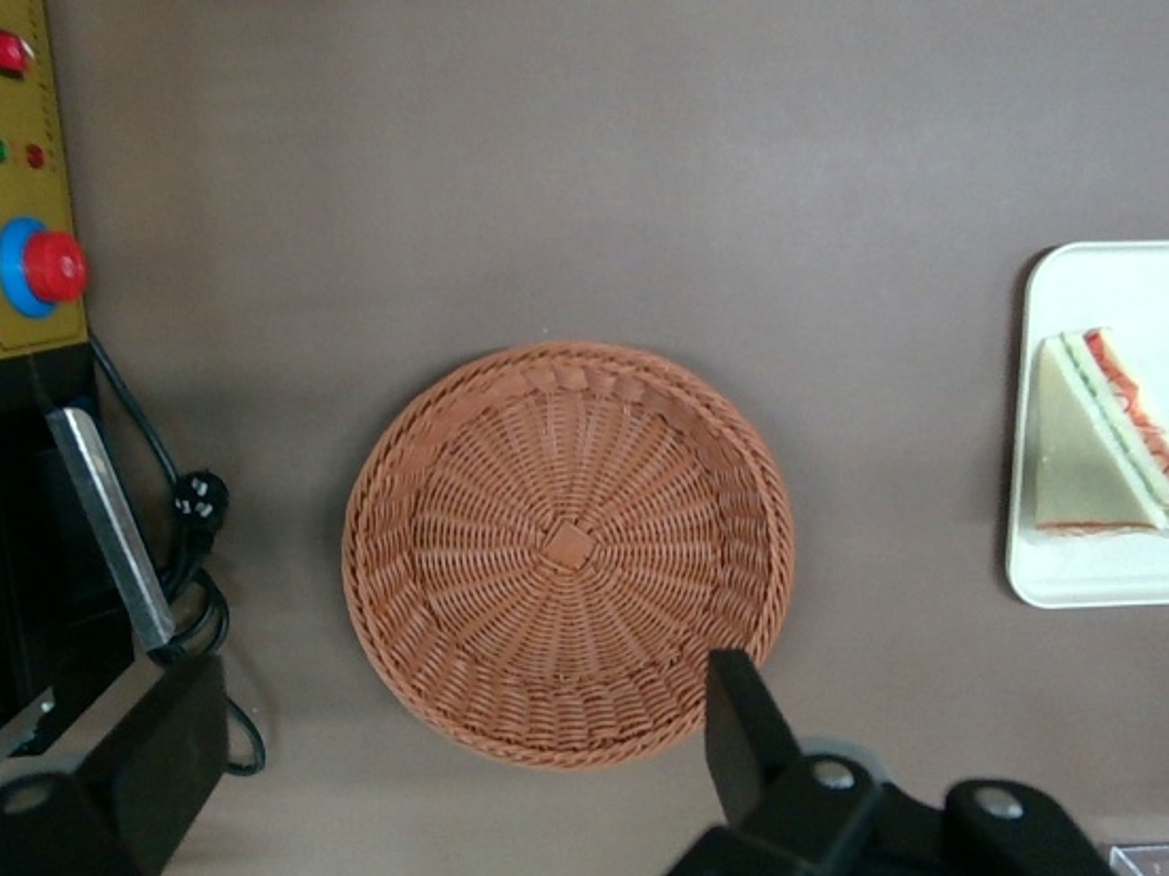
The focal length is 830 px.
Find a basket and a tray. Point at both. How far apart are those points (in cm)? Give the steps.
Basket: at (565, 546), depth ~ 57.2 cm
Tray: at (1142, 300), depth ~ 57.4 cm
Gap in the image plane ~ 44.0 cm
Depth gap = 57.4 - 57.2 = 0.2 cm
Straight-line distance = sqrt(gap in the image plane**2 + depth gap**2) = sqrt(44.0**2 + 0.2**2) = 44.0 cm
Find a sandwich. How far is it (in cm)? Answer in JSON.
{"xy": [1112, 438], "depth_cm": 52.6}
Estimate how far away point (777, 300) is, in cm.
56.5
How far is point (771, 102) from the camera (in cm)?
54.2
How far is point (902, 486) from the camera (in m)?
0.593
